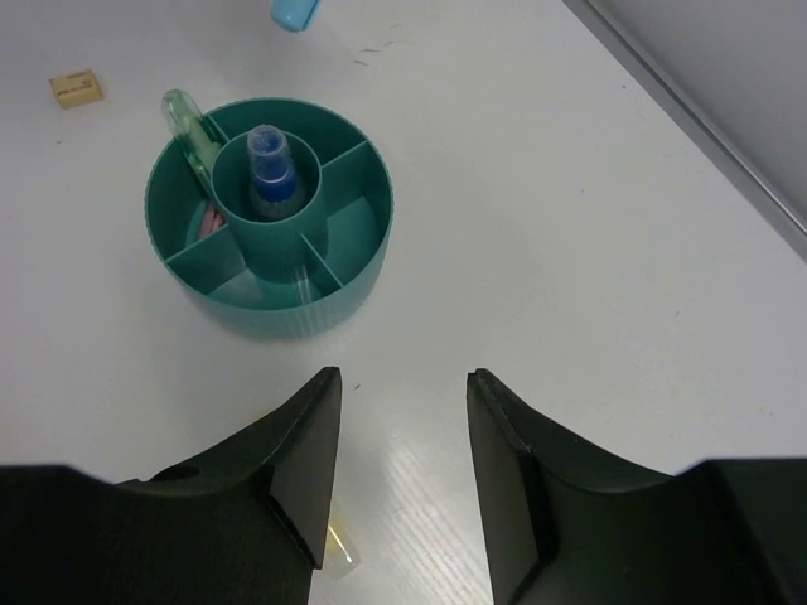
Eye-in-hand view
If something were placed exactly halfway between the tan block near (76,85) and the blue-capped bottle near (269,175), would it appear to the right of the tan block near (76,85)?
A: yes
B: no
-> A
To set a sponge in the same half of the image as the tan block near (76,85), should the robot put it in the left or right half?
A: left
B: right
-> A
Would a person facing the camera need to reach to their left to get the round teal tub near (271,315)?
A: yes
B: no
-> B
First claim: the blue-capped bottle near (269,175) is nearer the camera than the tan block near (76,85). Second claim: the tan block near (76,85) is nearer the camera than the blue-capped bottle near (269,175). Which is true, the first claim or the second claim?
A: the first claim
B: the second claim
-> A
